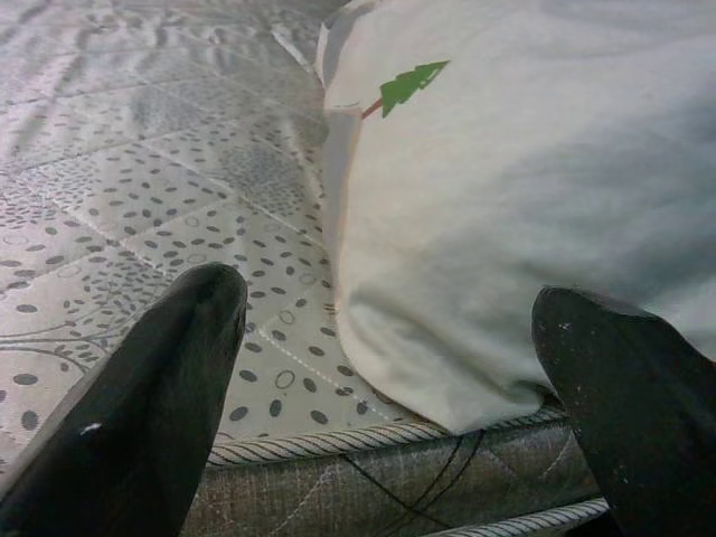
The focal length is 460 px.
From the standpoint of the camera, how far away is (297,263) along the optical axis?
0.291 metres

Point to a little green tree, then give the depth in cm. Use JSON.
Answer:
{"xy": [413, 83], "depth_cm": 26.4}

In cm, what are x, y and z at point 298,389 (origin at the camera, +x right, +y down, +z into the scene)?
(-3.0, 5.8, 21.7)

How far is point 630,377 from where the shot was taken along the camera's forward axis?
0.232 feet

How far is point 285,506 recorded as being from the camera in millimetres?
190

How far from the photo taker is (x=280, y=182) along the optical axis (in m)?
0.370

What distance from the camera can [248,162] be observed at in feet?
1.250

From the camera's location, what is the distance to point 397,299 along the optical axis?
0.219 metres

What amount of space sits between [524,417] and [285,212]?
8.29 inches

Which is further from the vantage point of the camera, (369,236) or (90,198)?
(90,198)

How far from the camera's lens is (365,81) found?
12.55 inches

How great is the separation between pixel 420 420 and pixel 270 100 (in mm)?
416

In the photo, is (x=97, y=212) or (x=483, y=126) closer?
(x=483, y=126)

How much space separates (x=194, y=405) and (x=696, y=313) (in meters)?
0.206

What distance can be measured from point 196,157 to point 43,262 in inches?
6.25

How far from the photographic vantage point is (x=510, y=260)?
18.9 cm

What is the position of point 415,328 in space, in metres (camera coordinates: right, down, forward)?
(0.026, 0.029, 0.223)

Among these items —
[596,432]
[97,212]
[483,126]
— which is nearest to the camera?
[596,432]
